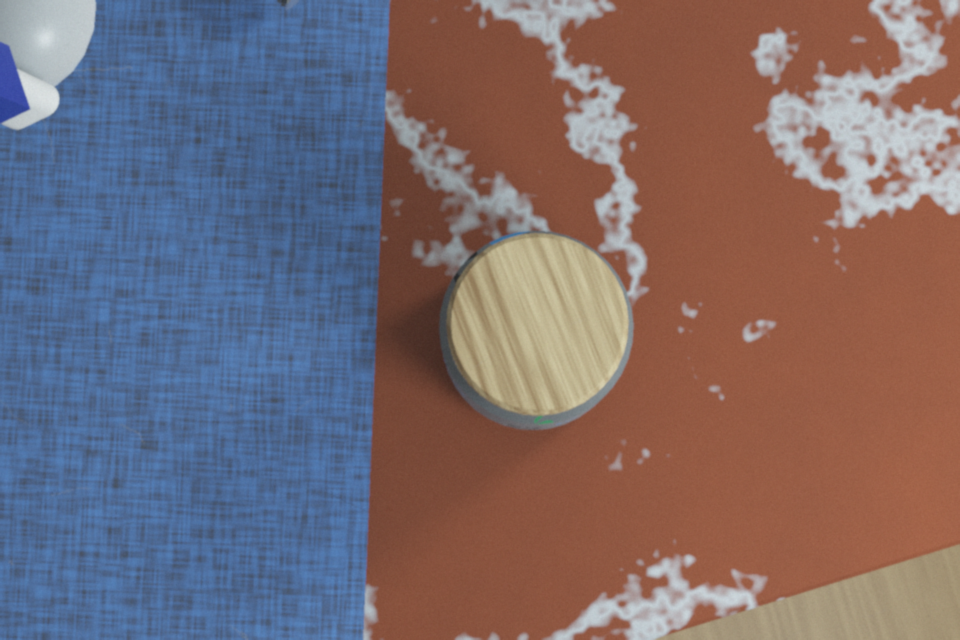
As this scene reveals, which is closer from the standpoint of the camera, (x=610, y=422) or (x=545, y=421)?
(x=545, y=421)

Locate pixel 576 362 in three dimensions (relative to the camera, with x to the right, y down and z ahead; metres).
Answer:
(0.039, 0.017, 0.953)

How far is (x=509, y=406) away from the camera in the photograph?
953 millimetres

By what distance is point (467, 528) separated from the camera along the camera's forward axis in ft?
3.430

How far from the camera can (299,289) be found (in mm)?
1053

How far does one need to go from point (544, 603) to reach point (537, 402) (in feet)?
0.423

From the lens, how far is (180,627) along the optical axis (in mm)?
1041

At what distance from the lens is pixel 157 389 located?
1049 mm

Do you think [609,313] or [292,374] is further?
[292,374]

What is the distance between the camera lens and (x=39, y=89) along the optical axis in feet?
2.312

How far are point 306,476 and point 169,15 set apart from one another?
215 millimetres

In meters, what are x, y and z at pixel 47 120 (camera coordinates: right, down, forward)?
(-0.193, -0.089, 1.059)

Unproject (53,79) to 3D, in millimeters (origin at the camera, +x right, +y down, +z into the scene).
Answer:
(-130, -73, 723)

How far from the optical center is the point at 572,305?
37.61 inches

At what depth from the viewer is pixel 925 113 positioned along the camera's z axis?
3.478ft

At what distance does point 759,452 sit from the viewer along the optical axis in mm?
1048

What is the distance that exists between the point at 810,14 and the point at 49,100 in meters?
0.453

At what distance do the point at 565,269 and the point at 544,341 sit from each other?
0.030 m

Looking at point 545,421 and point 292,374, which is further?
point 292,374

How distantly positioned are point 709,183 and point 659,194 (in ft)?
0.075

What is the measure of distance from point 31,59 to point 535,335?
0.302m
